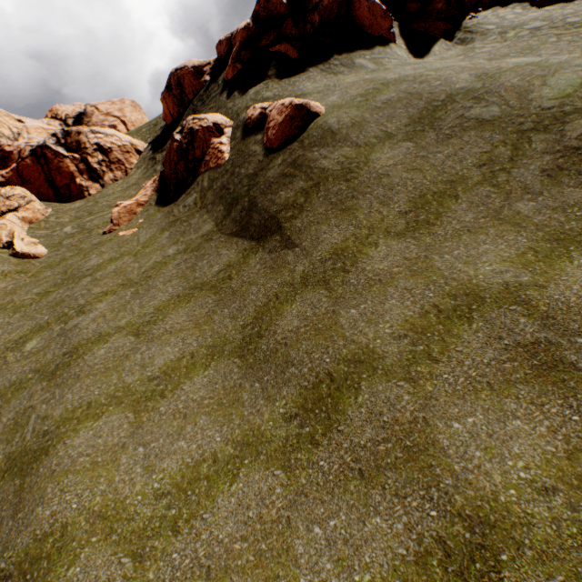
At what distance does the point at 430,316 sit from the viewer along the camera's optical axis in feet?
22.4

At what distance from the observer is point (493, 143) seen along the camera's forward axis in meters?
9.77

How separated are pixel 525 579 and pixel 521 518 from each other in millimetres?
688

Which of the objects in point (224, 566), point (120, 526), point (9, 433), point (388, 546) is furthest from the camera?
point (9, 433)

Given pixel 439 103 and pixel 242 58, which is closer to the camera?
pixel 439 103

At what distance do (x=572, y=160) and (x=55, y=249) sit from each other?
82.0ft

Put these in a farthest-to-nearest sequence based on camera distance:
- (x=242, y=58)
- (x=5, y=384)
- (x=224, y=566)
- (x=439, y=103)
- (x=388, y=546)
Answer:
(x=242, y=58) > (x=439, y=103) > (x=5, y=384) > (x=224, y=566) > (x=388, y=546)

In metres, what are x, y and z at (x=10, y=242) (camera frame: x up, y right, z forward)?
(3.08, -17.76, 18.42)

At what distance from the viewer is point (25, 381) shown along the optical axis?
1004 centimetres

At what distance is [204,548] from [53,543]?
9.95ft

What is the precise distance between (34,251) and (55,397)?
45.3ft

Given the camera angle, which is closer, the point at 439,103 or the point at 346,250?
the point at 346,250

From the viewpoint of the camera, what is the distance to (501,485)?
4.55 meters

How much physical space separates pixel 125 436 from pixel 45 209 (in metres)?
24.2

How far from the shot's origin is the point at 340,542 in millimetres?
4715

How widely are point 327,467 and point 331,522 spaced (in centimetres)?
81

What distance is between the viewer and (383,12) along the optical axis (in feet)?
59.4

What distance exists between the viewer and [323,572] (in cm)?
450

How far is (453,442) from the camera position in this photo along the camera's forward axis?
5055 mm

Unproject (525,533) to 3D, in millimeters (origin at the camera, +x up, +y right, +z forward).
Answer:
(-3452, 3335, 4145)

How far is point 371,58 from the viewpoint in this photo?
1750 centimetres

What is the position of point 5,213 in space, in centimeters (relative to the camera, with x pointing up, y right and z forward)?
(551, -2019, 2061)
